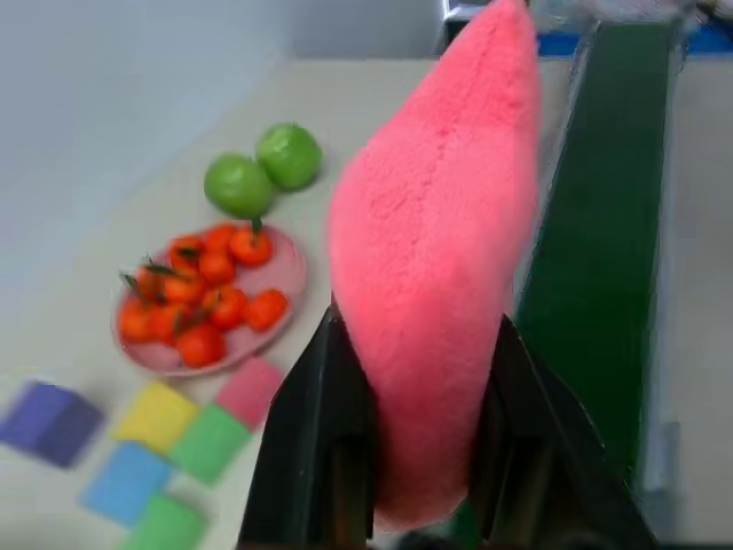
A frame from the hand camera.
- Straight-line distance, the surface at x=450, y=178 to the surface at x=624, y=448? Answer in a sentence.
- The distance from the surface at x=450, y=178 to the surface at x=624, y=448 is 0.213 m.
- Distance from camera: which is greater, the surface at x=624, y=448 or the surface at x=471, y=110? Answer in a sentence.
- Out of the surface at x=624, y=448 and the surface at x=471, y=110, the one further from the camera is the surface at x=624, y=448.
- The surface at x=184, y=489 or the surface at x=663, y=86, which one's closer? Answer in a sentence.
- Checking the surface at x=663, y=86 against the surface at x=184, y=489, the one with less depth is the surface at x=184, y=489.
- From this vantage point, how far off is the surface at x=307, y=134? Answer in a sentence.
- Measured from the camera, the surface at x=307, y=134 is 0.535 m away.
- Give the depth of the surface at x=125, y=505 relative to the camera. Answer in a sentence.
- Looking through the camera, the surface at x=125, y=505 is about 0.315 m away.
